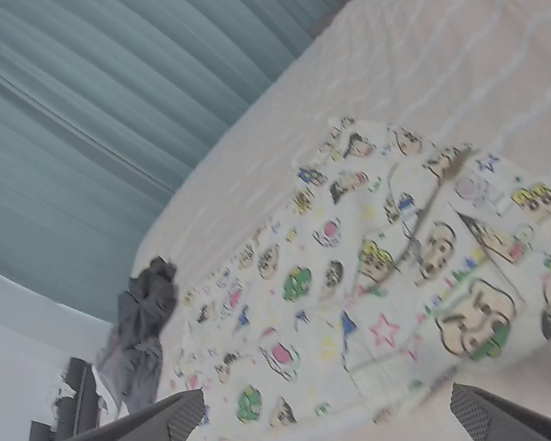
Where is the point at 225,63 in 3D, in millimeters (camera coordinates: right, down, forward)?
(-311, -917, 1458)

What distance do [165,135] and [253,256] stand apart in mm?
1478

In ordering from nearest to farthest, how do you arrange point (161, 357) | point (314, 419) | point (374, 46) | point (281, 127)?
point (314, 419) < point (374, 46) < point (161, 357) < point (281, 127)

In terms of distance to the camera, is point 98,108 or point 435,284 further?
point 98,108

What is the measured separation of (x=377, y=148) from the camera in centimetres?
34.9

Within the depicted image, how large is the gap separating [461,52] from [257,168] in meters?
0.510

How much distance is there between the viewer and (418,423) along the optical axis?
14.4cm

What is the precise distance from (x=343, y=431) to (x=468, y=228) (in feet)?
0.672

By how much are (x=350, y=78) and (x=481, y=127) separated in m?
0.373

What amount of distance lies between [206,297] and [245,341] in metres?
0.184

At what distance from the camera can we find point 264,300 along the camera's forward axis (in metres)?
0.372

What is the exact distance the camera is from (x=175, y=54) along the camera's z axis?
4.538 feet

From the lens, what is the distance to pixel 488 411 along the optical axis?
1.87 inches

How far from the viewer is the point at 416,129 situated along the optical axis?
1.068 feet

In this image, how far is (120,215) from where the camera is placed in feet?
6.057

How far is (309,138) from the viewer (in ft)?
1.812

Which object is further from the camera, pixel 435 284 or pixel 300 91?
pixel 300 91

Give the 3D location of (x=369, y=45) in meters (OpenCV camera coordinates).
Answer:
(0.195, -0.403, 0.525)

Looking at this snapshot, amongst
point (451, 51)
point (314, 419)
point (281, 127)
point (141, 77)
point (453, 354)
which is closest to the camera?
point (453, 354)

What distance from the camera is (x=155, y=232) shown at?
1.427 m

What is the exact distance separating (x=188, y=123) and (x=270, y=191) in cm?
131.1

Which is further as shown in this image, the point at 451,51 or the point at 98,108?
the point at 98,108

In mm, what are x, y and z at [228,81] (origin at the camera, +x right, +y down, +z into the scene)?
(-295, -826, 1520)
